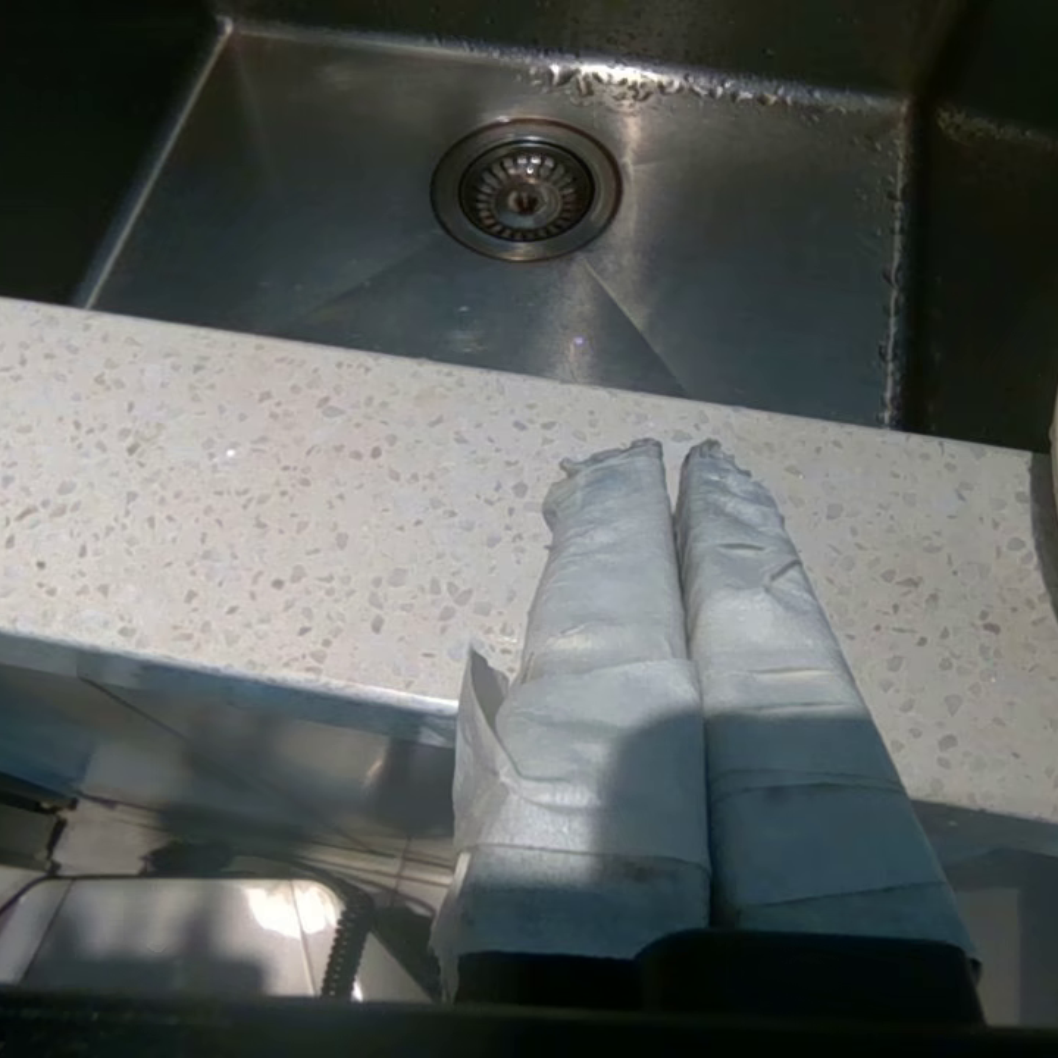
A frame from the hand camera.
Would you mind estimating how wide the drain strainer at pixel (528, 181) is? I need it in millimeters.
Approx. 117 mm.
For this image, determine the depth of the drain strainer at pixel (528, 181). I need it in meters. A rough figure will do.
Approx. 0.60 m.
